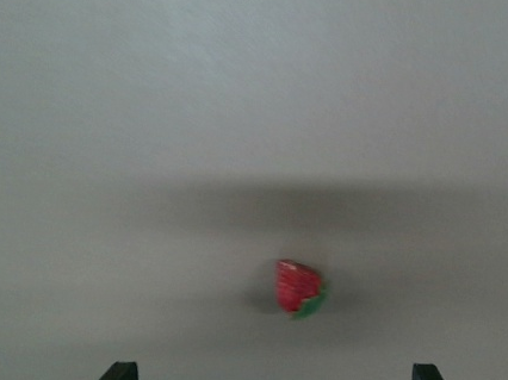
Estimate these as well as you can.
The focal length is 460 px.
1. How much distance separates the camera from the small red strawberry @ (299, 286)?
About 0.28 meters from the camera.
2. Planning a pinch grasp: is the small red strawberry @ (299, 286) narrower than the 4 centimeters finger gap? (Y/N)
Y.
